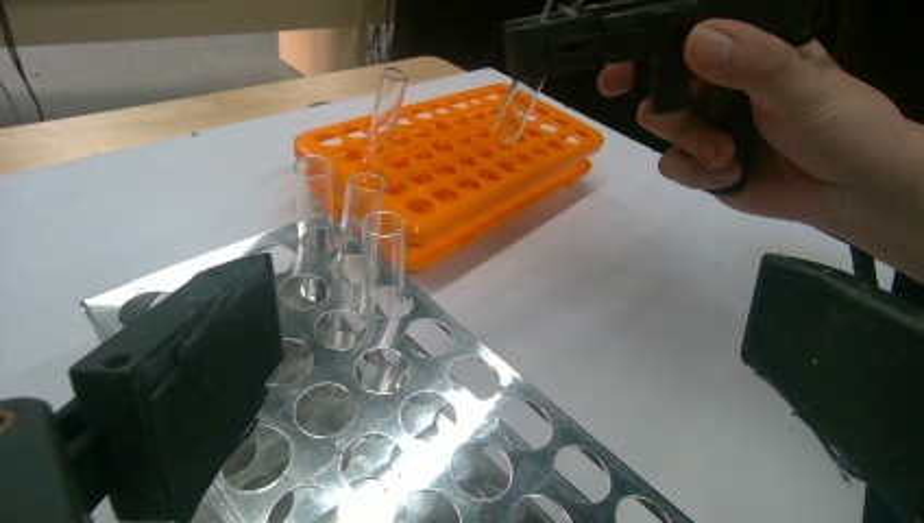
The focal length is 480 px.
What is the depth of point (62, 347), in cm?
22.4
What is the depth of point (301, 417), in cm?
14.6
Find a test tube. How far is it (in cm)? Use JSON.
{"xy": [382, 223], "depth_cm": 17.7}
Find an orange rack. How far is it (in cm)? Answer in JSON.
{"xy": [463, 179], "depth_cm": 32.0}
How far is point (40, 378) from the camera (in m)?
0.21
